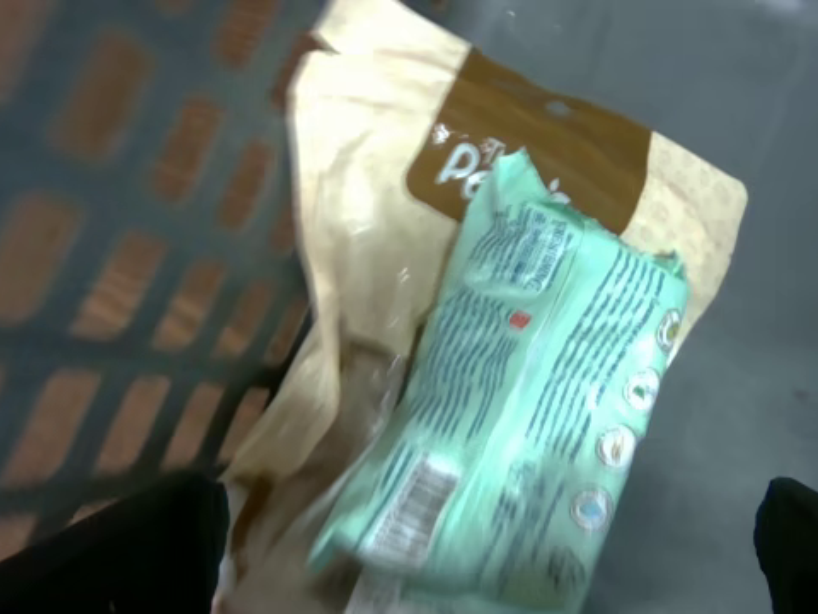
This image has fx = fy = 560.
alignment offset from the gripper axis to the teal packet seen at [472, 512] (cm; count right and up as positive):
[-0.2, -4.1]
forward reach from the fingertips to the teal packet seen at [472, 512] (cm):
3.7
